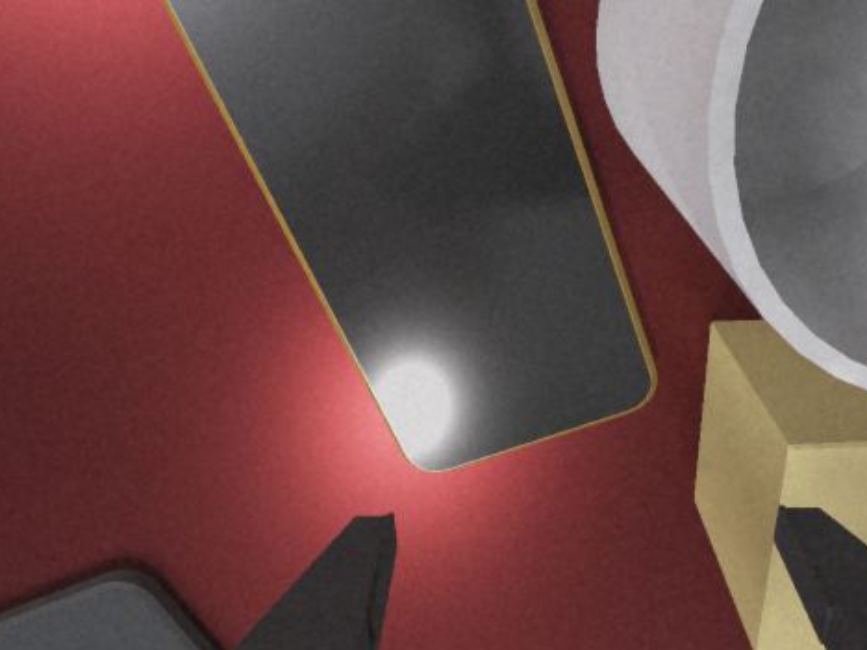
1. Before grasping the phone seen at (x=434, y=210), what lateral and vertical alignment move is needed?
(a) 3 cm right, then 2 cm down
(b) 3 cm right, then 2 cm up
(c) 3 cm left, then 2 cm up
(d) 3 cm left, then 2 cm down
c
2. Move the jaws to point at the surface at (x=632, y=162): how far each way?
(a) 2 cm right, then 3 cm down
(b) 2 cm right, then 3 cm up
b
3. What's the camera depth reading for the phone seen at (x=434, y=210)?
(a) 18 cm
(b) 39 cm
a
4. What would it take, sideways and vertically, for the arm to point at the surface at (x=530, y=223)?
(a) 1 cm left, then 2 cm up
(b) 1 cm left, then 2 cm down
a
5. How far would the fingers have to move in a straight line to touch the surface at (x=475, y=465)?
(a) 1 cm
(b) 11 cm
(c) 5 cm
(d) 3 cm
b
